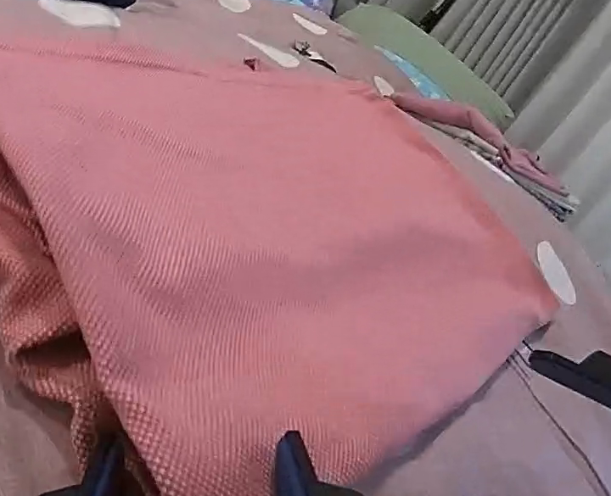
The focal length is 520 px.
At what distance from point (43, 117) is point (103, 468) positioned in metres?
0.140

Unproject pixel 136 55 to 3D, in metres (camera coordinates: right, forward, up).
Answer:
(-0.097, 0.291, 0.120)

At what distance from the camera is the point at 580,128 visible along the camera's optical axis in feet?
4.177

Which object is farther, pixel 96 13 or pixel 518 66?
pixel 518 66

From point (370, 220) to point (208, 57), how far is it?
190 millimetres

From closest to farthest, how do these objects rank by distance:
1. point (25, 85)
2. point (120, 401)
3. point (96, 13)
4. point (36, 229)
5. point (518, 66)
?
point (120, 401) → point (36, 229) → point (25, 85) → point (96, 13) → point (518, 66)

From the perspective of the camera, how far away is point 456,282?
0.306 meters

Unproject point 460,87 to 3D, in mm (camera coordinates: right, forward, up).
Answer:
(401, 1242, 406)

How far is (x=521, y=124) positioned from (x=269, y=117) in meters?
1.250

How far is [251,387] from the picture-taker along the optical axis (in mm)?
140

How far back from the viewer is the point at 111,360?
0.109 meters

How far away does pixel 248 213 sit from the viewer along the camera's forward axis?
21.4 centimetres

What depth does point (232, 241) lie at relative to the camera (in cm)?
18.7

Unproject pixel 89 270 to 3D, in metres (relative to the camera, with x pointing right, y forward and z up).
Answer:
(-0.053, 0.120, -0.005)

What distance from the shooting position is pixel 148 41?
338mm

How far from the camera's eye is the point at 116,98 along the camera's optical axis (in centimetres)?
23.2

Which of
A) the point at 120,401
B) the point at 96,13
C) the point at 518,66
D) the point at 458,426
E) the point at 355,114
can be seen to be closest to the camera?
the point at 120,401

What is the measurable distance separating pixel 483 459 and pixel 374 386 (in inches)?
3.11

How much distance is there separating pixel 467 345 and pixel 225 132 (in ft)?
0.544

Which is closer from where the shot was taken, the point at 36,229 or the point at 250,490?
the point at 250,490

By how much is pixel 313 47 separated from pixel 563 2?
0.853m

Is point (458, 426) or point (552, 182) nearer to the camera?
point (458, 426)

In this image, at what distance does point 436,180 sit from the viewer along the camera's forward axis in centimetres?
42.0
